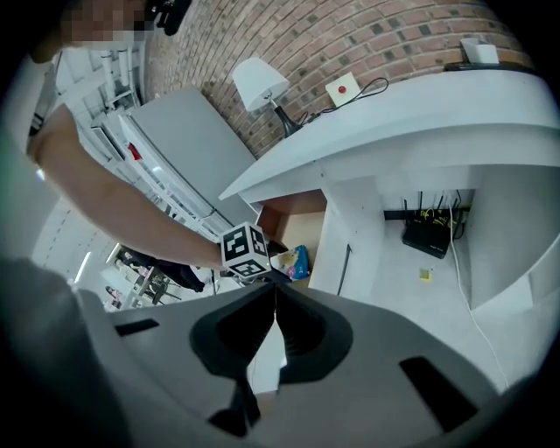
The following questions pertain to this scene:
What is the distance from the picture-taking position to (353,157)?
0.537 feet

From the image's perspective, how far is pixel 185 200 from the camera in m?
0.77

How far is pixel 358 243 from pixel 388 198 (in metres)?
0.48

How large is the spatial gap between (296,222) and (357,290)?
1.124 ft

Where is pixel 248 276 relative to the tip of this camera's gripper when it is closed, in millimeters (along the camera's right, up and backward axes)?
(-52, -62, -143)

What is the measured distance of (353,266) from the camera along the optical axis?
35.4 cm

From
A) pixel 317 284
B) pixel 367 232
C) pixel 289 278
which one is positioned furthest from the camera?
pixel 367 232

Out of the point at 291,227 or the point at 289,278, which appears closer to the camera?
the point at 289,278

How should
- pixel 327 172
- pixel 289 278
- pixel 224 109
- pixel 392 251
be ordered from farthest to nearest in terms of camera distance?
pixel 224 109, pixel 392 251, pixel 289 278, pixel 327 172

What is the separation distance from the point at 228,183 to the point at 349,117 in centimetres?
79.0

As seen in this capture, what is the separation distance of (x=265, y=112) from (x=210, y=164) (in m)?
0.47

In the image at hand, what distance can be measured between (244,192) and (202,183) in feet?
1.48

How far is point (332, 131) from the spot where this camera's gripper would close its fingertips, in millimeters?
189

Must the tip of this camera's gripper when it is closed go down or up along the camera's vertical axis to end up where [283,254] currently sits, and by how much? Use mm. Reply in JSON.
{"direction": "down", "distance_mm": 52}

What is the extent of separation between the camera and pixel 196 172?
0.68m

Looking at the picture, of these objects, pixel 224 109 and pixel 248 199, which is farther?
pixel 224 109

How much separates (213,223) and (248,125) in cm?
72.1

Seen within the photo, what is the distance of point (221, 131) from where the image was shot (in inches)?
30.47

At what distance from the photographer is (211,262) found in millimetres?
235

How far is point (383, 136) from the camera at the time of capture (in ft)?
0.25

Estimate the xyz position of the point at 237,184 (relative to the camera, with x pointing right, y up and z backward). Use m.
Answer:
(-0.114, 0.099, -0.354)

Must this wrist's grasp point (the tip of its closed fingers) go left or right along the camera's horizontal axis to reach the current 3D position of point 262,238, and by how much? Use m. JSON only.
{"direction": "left", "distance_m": 0.026}

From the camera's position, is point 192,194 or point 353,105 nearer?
point 353,105

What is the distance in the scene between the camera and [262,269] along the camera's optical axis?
0.760ft

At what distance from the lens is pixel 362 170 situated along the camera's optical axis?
0.17 metres

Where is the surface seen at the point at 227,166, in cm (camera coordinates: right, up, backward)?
(-33.9, 34.9, -80.6)

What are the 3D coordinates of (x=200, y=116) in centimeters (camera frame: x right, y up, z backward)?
(-51.4, 68.1, -66.8)
